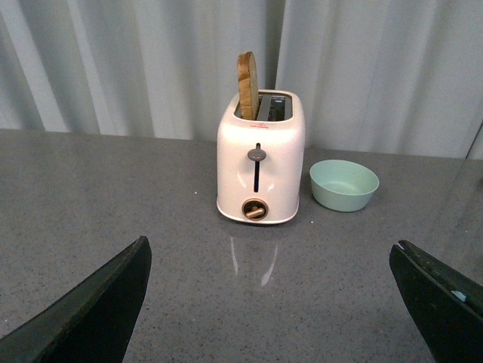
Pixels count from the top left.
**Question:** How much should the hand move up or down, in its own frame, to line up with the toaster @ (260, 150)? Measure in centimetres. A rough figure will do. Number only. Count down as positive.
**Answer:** 8

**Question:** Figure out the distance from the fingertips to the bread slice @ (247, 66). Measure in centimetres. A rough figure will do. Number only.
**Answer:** 38

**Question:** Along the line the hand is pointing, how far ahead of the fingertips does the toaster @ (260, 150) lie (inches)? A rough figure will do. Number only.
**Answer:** 11

